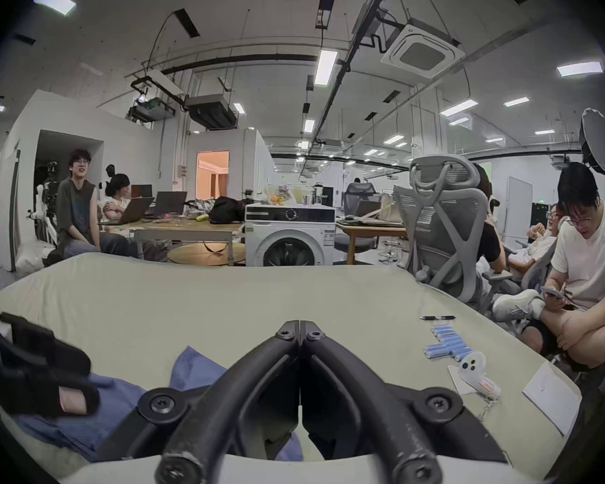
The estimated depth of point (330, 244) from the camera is 1.30 m.
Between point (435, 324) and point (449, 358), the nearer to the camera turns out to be point (449, 358).
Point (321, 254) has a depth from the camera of 1.31 m.
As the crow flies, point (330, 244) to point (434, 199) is 0.72 m.
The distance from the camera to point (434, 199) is 0.72 m.
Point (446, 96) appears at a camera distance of 4.44 m.
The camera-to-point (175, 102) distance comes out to 4.10 m.
